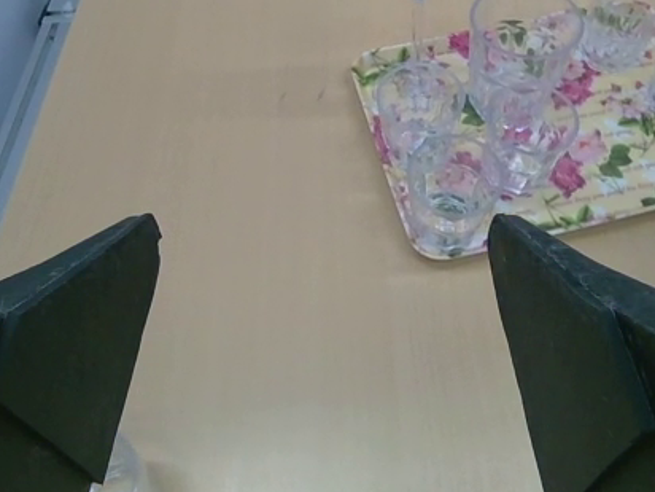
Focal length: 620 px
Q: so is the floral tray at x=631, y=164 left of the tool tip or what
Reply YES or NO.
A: NO
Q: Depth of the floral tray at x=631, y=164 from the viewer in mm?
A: 490 mm
